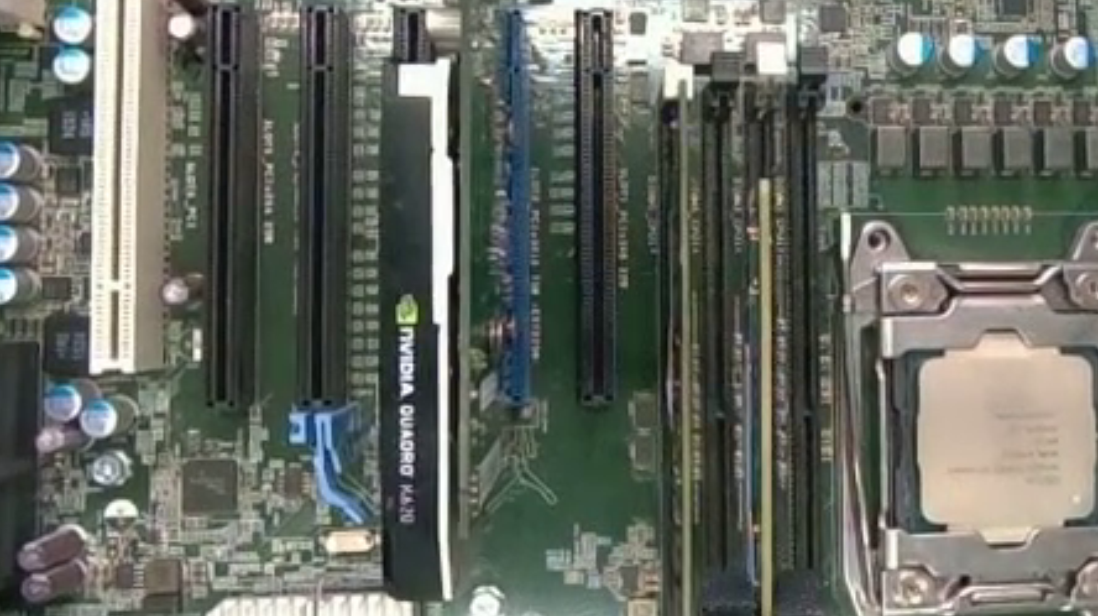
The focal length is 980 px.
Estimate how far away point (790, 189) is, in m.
0.233
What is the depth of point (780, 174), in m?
0.233
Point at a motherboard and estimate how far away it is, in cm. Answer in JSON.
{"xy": [540, 248], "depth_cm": 22.9}
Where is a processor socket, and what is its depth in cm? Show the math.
Location: (990, 434)
Opposite edges: (989, 262), (1005, 613)
Apparent size = sqrt((1005 - 989)**2 + (613 - 262)**2) = 351 px
Real size ~ 8.3 cm
Depth = focal length * real size / apparent size = 980 * 8.3 / 351 = 23.2 cm
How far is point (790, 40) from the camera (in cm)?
23.7
